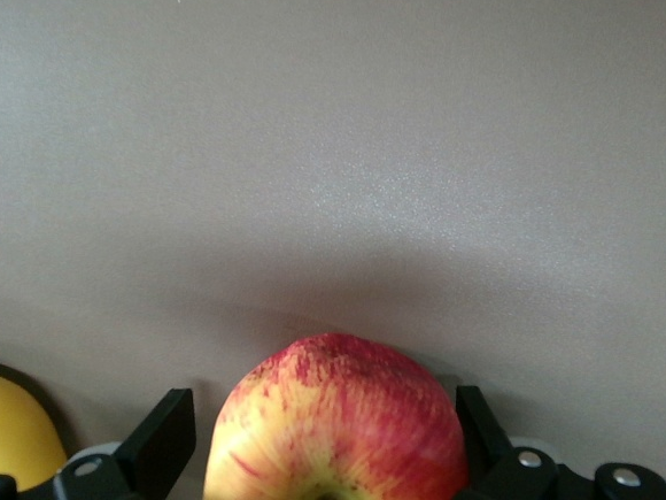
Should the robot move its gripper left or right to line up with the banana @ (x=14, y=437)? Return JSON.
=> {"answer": "left"}
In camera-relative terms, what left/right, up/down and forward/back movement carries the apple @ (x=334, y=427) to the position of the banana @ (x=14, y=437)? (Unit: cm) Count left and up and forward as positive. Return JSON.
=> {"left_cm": 10.3, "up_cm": -1.9, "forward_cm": 3.5}
